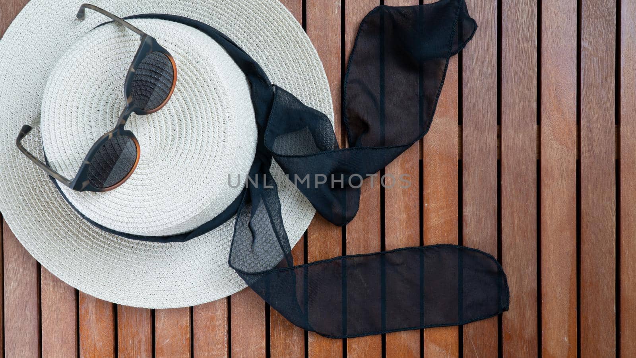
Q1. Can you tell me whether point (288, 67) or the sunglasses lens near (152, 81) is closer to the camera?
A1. sunglasses lens near (152, 81)

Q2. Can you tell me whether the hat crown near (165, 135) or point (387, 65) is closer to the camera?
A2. hat crown near (165, 135)

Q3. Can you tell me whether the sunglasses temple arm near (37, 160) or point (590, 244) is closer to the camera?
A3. sunglasses temple arm near (37, 160)

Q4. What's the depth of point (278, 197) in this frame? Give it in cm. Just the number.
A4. 51.1

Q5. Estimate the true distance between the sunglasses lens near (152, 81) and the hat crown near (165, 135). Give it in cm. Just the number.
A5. 4.7

